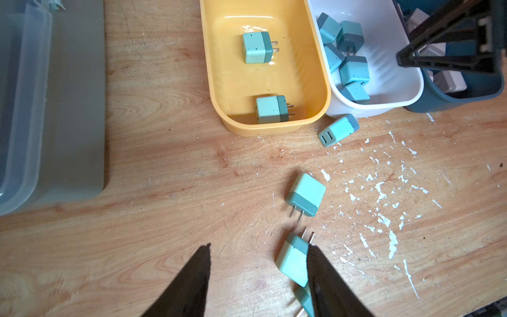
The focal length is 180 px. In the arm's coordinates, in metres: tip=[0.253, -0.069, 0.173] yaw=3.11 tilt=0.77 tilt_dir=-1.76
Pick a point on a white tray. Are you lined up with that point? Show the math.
White tray: pixel (389, 82)
Going straight down, the gripper lands at: (239, 226)
Offset right in the image ≈ 0.265 m
Offset up in the image ≈ 0.229 m
Image right, in the arm's axes = (cos(yaw), sin(yaw)) = (cos(3.11), sin(3.11)) = (-1.000, 0.032)
Image up, in the arm's axes = (-sin(yaw), cos(yaw)) = (-0.032, -1.000)
Move = offset right * image right + offset up * image up = 0.265 * (-1.000, 0.032) + 0.229 * (-0.032, -1.000) = (-0.272, -0.221) m
Target = tip + move = (0.253, -0.069) + (-0.272, -0.221) = (-0.019, -0.290) m
Distance to move = sqrt((-0.272)^2 + (-0.221)^2) = 0.350 m
Lined up (within 0.02 m)? 0.350 >= 0.02, so no
